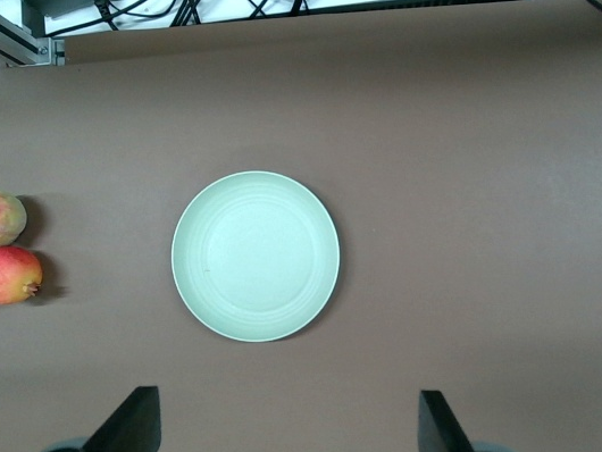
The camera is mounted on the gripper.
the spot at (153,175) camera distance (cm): 63.6
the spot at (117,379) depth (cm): 62.4
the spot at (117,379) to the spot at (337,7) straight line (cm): 60.9
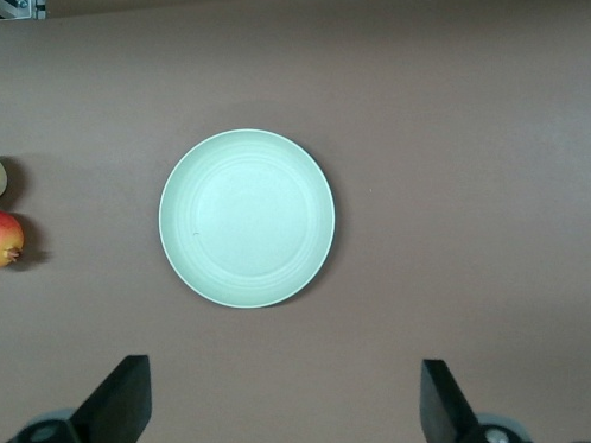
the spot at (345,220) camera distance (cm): 59.1
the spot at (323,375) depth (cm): 59.8
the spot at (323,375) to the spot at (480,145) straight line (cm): 35.6
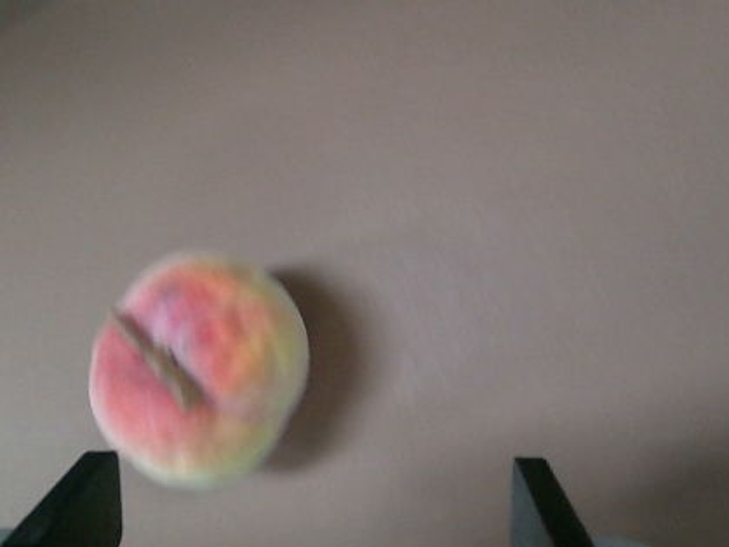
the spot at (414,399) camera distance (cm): 25.9
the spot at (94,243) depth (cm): 32.7
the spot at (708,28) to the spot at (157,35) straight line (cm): 24.7
